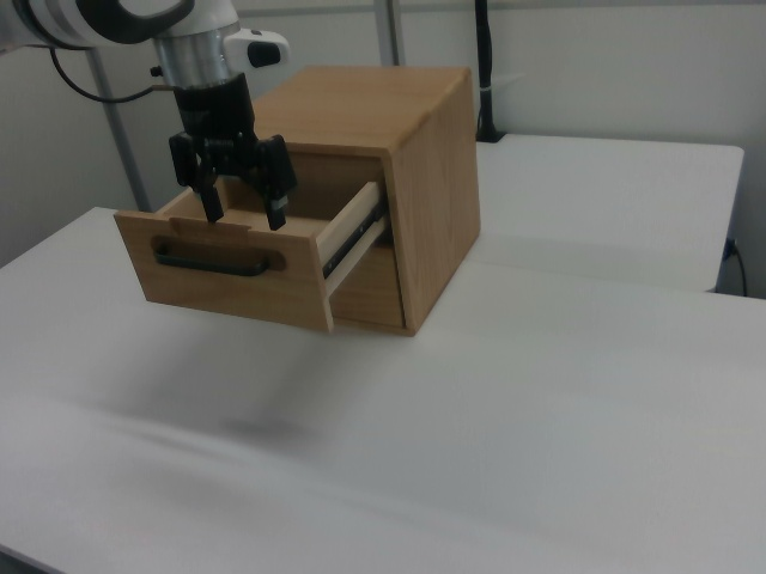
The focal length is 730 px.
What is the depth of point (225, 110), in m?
0.732
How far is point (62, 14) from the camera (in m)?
0.613
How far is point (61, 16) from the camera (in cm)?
61.5
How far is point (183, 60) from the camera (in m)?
0.697
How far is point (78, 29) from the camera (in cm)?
62.0
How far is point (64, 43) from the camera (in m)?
0.670
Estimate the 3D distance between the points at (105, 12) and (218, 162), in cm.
21.2
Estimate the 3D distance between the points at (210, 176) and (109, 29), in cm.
22.1
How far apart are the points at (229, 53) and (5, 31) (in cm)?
19.7
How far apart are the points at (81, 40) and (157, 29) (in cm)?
6.6
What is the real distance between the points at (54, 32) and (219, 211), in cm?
26.6
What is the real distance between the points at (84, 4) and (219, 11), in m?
0.136
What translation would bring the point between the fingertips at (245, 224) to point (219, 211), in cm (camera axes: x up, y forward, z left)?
1.7, 2.1, 3.5
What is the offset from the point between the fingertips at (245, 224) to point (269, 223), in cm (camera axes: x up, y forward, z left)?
-0.2, -3.6, -3.3
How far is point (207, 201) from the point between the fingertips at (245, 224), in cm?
5.2
